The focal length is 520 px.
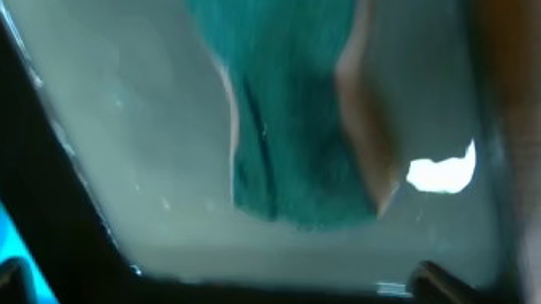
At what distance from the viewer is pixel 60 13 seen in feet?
0.642

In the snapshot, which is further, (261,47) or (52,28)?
(52,28)

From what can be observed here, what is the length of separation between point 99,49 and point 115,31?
0.041 feet

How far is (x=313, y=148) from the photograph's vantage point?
0.170 metres

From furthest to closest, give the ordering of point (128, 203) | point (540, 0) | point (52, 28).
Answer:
point (128, 203), point (52, 28), point (540, 0)

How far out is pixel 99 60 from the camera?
0.202 meters

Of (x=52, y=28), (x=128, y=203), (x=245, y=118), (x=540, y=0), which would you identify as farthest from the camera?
(x=128, y=203)

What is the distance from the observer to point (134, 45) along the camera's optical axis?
193 mm

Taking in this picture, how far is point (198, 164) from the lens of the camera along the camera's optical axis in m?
0.214

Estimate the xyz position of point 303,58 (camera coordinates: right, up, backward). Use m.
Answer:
(0.010, 0.028, -0.155)

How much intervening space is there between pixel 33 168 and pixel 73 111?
30 millimetres

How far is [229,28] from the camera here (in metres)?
0.152

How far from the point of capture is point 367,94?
172 millimetres

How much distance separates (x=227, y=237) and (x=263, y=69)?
9.8cm

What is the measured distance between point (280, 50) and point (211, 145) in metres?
0.065

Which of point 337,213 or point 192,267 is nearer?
point 337,213

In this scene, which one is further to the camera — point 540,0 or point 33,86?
point 33,86

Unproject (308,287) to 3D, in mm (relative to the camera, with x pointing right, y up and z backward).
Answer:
(15, -57, -231)

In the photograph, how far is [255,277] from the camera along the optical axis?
0.786ft

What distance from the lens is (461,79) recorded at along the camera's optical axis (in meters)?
0.160

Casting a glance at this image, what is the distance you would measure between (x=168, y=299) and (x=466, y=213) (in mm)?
143

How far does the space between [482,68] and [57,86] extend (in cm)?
16.5

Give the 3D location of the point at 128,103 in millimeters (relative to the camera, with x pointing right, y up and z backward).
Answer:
(-59, 20, -209)
